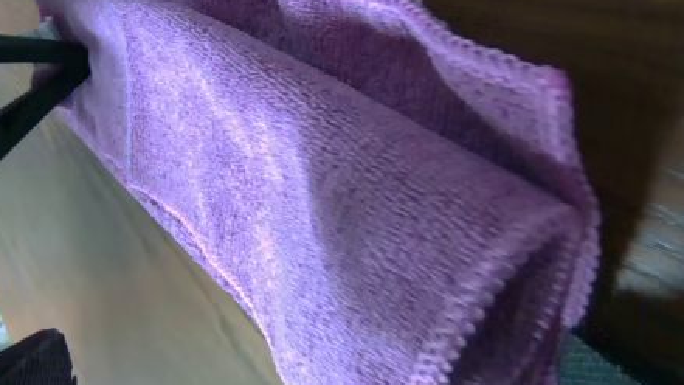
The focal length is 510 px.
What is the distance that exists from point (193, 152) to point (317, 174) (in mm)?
79

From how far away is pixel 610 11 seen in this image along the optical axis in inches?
3.51

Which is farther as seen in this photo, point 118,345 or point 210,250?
point 118,345

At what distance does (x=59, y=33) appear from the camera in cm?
26.0

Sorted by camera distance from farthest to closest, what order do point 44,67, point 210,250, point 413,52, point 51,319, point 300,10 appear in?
1. point 51,319
2. point 44,67
3. point 210,250
4. point 300,10
5. point 413,52

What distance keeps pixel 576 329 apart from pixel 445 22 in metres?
0.069

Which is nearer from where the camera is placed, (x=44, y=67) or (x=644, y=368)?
(x=644, y=368)

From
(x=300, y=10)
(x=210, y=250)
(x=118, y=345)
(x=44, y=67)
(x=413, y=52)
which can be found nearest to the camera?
(x=413, y=52)

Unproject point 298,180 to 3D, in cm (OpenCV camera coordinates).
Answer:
(-1.0, -0.3, 11.2)

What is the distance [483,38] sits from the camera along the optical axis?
4.19 inches

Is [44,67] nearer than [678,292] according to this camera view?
No

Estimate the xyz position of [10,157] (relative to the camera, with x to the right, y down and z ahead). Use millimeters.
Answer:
(-362, -38, 521)

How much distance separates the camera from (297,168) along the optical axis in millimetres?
112

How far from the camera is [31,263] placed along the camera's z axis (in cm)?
52.1

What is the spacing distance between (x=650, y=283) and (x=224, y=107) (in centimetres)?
10.8

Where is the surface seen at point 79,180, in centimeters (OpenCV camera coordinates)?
(-18.3, -0.8, 33.7)

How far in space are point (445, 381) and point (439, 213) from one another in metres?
0.028

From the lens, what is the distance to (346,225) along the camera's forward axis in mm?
100

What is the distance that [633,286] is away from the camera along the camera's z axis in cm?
9.5

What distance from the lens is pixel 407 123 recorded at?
0.105 m

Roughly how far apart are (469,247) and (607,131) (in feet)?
0.114

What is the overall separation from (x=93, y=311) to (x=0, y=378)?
330mm

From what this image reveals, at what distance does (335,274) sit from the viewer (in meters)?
0.102
